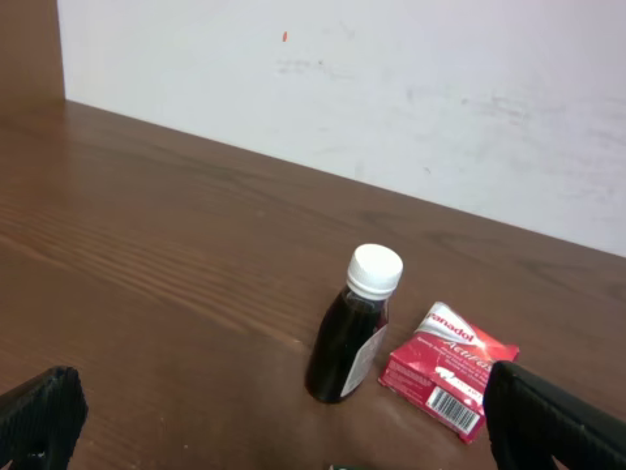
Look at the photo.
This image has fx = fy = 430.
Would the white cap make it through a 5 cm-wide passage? yes
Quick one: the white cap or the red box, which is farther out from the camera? the red box
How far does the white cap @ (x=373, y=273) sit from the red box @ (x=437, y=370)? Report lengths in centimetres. 10.0 cm
